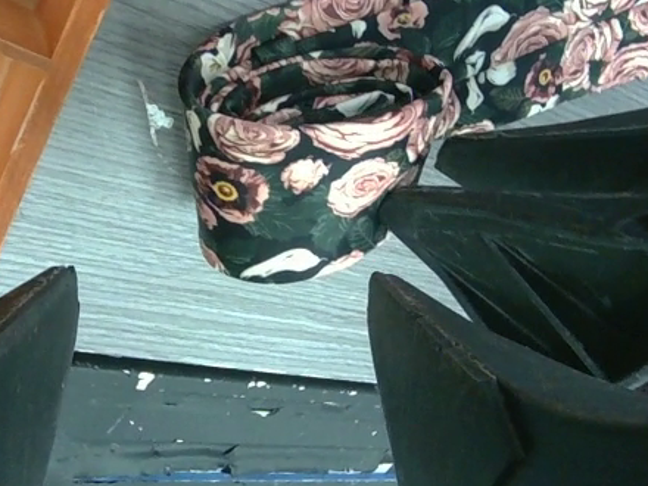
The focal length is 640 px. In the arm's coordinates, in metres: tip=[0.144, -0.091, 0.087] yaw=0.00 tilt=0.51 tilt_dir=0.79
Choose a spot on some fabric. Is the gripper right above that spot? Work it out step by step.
Fabric: at (445, 46)
Going straight down, the gripper lands at: (138, 150)
Gap right in the image ~ 0.108 m
Gap up in the image ~ 0.027 m
Image right, in the arm's axes = (cos(yaw), sin(yaw)) = (cos(0.00), sin(0.00)) = (1.000, 0.000)
Image up, in the arm's axes = (-sin(yaw), cos(yaw)) = (0.000, 1.000)
Move = gap right * image right + gap up * image up = 0.108 * (1.000, 0.000) + 0.027 * (0.000, 1.000) = (0.108, 0.027) m
Goal = tip + move = (0.144, -0.091) + (0.108, 0.027) = (0.252, -0.064) m
Distance to move = sqrt(0.108**2 + 0.027**2) = 0.111 m
Lined up (within 0.02 m)? 0.111 >= 0.02, so no
